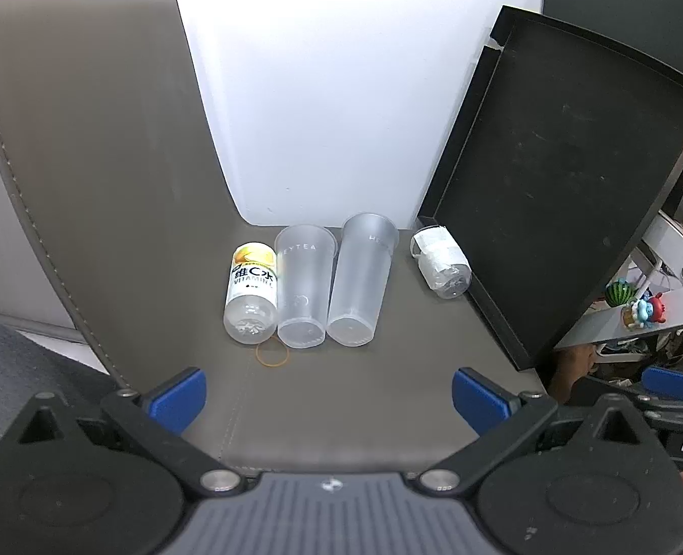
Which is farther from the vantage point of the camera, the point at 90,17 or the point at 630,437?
the point at 90,17

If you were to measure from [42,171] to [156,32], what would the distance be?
263 millimetres

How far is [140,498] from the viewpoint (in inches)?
1.91

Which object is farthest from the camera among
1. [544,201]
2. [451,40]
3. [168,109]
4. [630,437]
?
[451,40]

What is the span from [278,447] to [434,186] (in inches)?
19.92

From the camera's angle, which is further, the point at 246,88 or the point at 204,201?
the point at 246,88

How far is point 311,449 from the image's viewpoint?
1.101ft

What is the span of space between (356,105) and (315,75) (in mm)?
82

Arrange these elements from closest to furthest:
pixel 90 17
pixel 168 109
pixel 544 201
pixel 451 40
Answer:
pixel 90 17 < pixel 168 109 < pixel 544 201 < pixel 451 40

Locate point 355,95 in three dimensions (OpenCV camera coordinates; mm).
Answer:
(23, -288, 547)

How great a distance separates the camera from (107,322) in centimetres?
22.7

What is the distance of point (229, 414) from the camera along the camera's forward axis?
1.171ft

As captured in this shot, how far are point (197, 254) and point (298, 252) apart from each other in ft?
0.420

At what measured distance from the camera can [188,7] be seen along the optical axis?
1.391 ft

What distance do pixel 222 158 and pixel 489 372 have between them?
526 millimetres

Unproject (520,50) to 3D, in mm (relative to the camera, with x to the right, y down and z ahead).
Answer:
(275, -348, 453)

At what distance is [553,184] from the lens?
0.434m

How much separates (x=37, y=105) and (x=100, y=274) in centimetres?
12.8

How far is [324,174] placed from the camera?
63.4 centimetres

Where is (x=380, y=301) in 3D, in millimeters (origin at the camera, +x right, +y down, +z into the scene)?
(48, 30, 461)

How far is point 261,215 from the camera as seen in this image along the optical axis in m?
0.674

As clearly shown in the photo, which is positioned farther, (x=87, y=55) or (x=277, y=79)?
(x=277, y=79)

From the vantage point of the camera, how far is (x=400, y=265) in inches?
23.46
